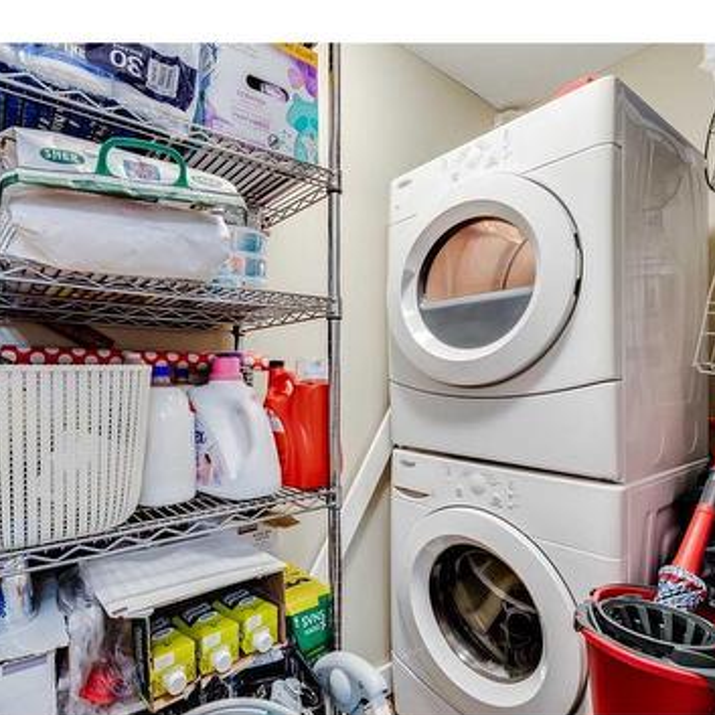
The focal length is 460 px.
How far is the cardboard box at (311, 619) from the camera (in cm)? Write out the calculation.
Endpoints: (304, 570), (307, 662)
True span ≈ 20.7 cm
Span in pixels = √((307 − 304)² + (662 − 570)²) = 92 px
Distance = focal length × true span ÷ span in pixels = 460 × 20.7 ÷ 92 = 103.5 cm
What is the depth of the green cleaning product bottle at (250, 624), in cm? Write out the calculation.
Endpoints: (236, 589), (271, 649)
True span ≈ 13.1 cm
Span in pixels = √((271 − 236)² + (649 − 589)²) = 69 px
Distance = focal length × true span ÷ span in pixels = 460 × 13.1 ÷ 69 = 87.3 cm
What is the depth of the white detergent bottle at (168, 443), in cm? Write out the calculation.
Endpoints: (164, 362), (150, 507)
True span ≈ 27.5 cm
Span in pixels = √((164 − 150)² + (507 − 362)²) = 146 px
Distance = focal length × true span ÷ span in pixels = 460 × 27.5 ÷ 146 = 86.6 cm
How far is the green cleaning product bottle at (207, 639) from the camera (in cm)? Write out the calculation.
Endpoints: (194, 604), (225, 672)
True span ≈ 13.4 cm
Span in pixels = √((225 − 194)² + (672 − 604)²) = 75 px
Distance = focal length × true span ÷ span in pixels = 460 × 13.4 ÷ 75 = 82.2 cm
